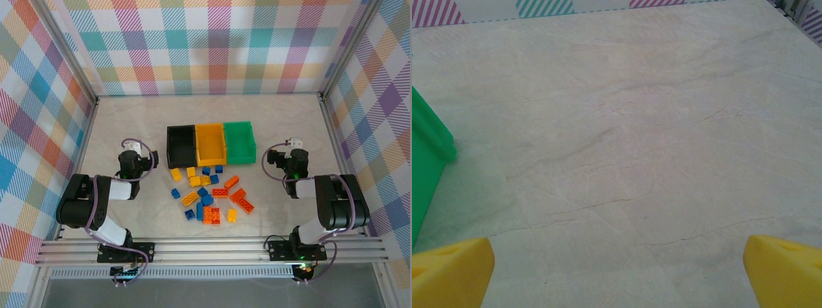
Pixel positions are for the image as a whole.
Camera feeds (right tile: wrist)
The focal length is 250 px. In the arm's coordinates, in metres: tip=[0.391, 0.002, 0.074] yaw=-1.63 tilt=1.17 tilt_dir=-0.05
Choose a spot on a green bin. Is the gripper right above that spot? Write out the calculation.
Green bin: at (428, 161)
Going straight down, the gripper lands at: (622, 290)
Offset right in the picture ≈ -0.137 m
Offset up in the picture ≈ 0.080 m
Picture right, in the arm's axes = (cos(yaw), sin(yaw)) = (cos(-1.63), sin(-1.63)) = (-0.059, -0.998)
Picture up, in the arm's axes = (-sin(yaw), cos(yaw)) = (0.998, -0.059)
Move = offset right × picture right + offset up × picture up = -0.137 × (-0.059, -0.998) + 0.080 × (0.998, -0.059) = (0.088, 0.132) m
Goal = tip + move = (0.391, 0.002) + (0.088, 0.132) = (0.479, 0.134) m
Distance to move = √(0.088² + 0.132²) = 0.159 m
Lined up (within 0.02 m)? 0.159 ≥ 0.02, so no
